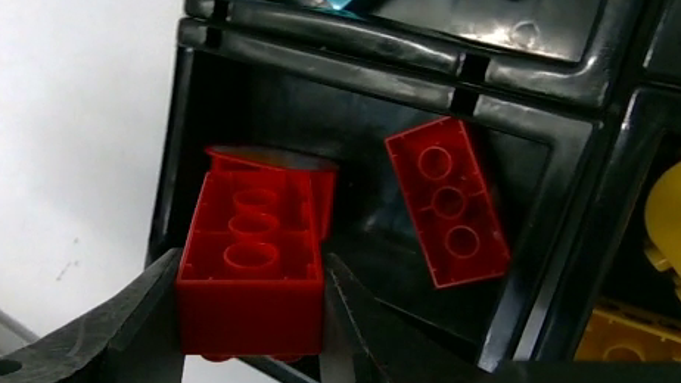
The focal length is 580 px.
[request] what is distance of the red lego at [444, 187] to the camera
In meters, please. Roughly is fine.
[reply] 0.22 meters.
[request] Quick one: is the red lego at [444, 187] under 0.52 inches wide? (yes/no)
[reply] No.
